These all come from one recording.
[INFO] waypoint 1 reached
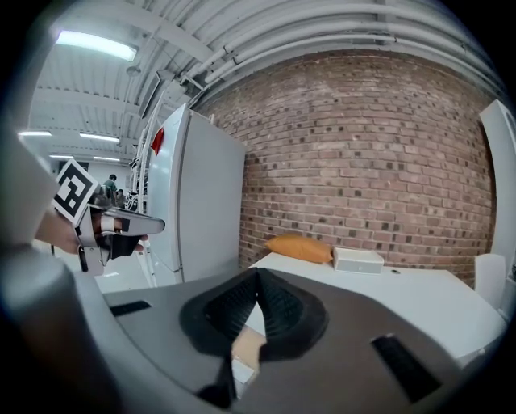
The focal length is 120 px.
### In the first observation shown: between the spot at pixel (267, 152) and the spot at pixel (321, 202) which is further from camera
spot at pixel (267, 152)

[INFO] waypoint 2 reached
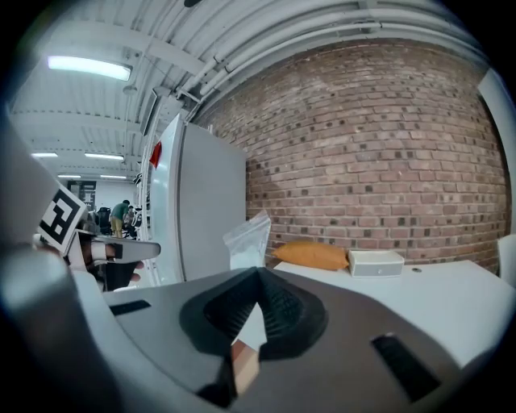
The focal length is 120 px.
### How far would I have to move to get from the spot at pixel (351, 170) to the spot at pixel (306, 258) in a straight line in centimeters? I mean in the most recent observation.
53.6

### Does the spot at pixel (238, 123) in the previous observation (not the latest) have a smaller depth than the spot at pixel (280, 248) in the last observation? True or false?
False

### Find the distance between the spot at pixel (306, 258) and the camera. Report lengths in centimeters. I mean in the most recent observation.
55.6

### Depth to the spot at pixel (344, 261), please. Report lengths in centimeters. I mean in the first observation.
48.7

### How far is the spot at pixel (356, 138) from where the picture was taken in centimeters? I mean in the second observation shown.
52.7

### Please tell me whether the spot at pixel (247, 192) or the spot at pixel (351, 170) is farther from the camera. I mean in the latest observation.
spot at pixel (247, 192)

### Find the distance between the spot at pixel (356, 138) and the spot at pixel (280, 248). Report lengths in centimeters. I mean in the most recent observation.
77.1

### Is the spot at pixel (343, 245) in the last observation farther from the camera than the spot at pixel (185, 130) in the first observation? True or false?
True

